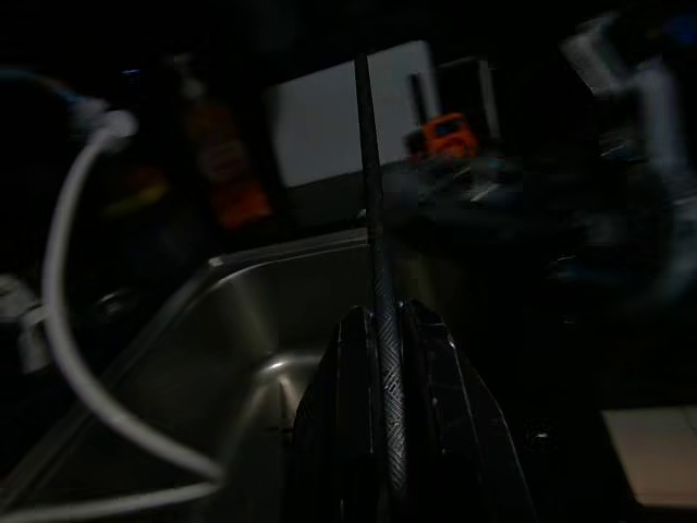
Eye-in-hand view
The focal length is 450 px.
In the comparison between the spot at (x=516, y=461) and the spot at (x=172, y=65), the closer to the camera is the spot at (x=516, y=461).
The range offset of the spot at (x=99, y=309) beyond the spot at (x=441, y=420) is 0.471m.
From the viewpoint of this photo, the spot at (x=298, y=306) is 0.634m away.
Given the spot at (x=389, y=376) and the spot at (x=178, y=369), the farther one from the lens is the spot at (x=178, y=369).
